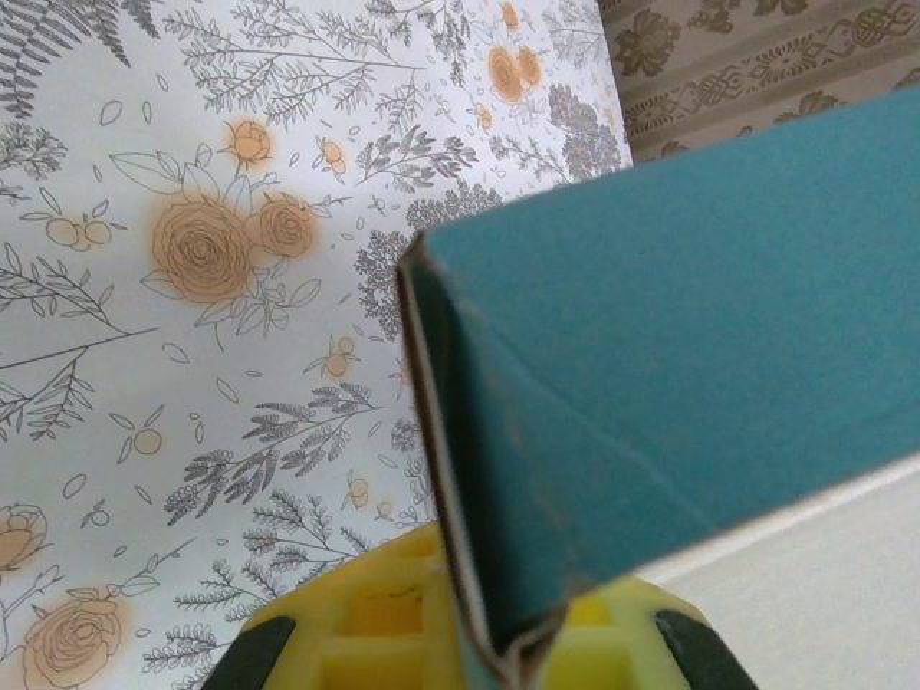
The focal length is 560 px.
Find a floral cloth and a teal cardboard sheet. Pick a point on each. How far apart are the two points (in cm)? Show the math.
Floral cloth: at (224, 166), depth ~ 23.6 cm
Teal cardboard sheet: at (666, 348), depth ~ 5.4 cm
Offset in the image plane ~ 14.3 cm
Depth offset = 23.6 - 5.4 = 18.2 cm
Distance = sqrt(offset in the image plane**2 + depth offset**2) = sqrt(14.3**2 + 18.2**2) = 23.1 cm
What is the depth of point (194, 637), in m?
0.205
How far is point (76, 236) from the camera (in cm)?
19.2
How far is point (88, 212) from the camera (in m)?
0.195
